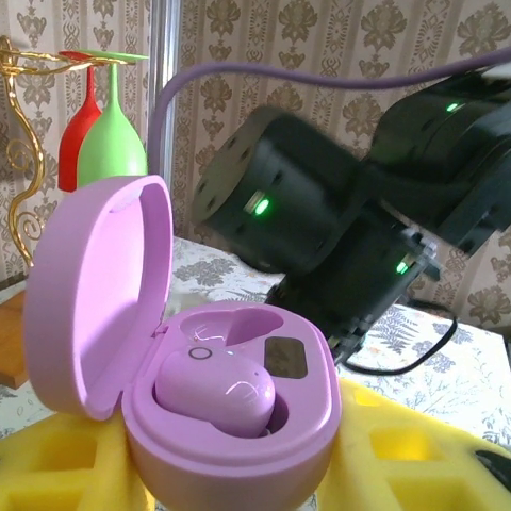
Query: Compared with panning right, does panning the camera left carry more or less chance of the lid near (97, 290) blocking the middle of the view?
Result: more
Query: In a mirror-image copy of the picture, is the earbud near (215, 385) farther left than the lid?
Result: yes
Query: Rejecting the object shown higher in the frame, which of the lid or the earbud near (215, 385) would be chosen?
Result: the earbud
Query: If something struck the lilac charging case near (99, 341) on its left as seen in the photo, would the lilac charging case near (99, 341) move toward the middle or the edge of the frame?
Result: the middle
